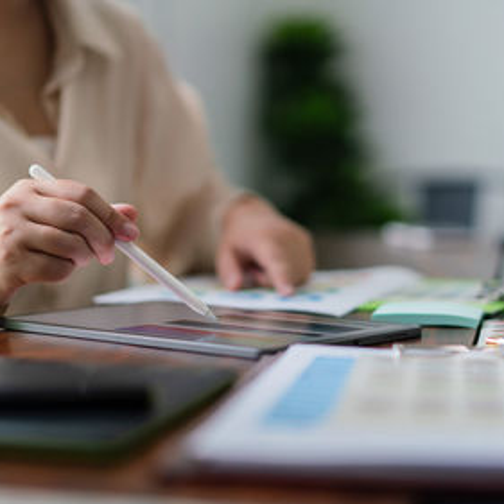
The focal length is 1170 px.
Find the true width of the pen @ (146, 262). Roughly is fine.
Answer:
About 1 centimetre
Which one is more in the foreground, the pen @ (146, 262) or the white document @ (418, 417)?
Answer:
The white document
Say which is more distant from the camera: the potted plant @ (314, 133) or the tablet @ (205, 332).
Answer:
The potted plant
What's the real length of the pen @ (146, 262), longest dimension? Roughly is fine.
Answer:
About 16 centimetres
